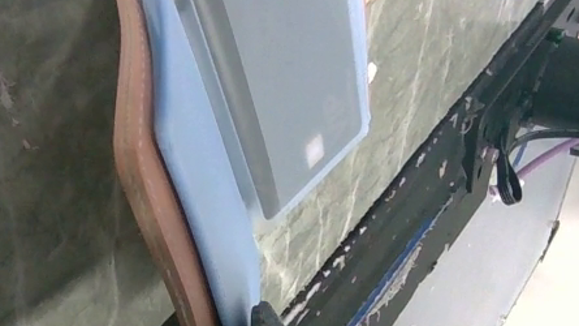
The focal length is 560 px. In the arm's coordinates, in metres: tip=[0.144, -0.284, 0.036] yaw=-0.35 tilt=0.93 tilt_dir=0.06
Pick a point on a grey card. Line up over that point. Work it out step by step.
Grey card: pixel (279, 55)
Where the gripper would land: (142, 262)
Error right in the picture ≈ 0.043 m
Error up in the picture ≈ 0.055 m
Picture right, in the arm's axes = (cos(yaw), sin(yaw)) = (cos(-0.35), sin(-0.35)) = (0.939, -0.343)
Picture up, in the arm's axes = (-sin(yaw), cos(yaw)) = (0.343, 0.939)
Move = error right × picture right + error up × picture up = 0.043 × (0.939, -0.343) + 0.055 × (0.343, 0.939) = (0.059, 0.037) m
Target = tip + move = (0.144, -0.284) + (0.059, 0.037) = (0.203, -0.247) m
Length of the move = √(0.059² + 0.037²) = 0.070 m
Already lined up (within 0.02 m)? 0.070 ≥ 0.02, so no
